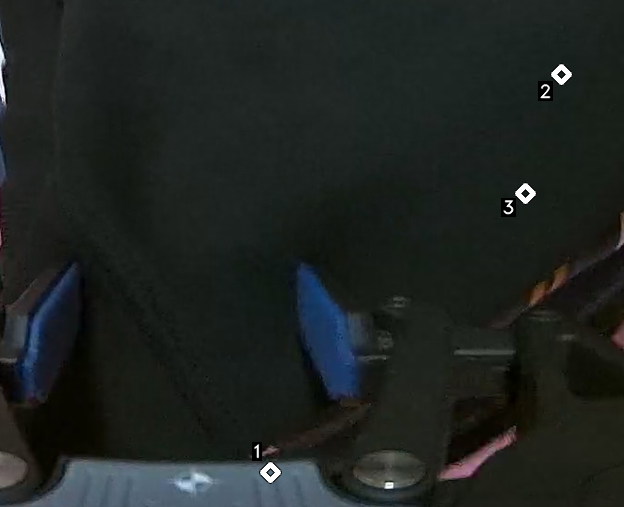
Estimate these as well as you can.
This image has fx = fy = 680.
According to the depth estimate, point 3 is 16 cm from the camera.
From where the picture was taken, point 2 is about 16 cm away.
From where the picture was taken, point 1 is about 7 cm away.
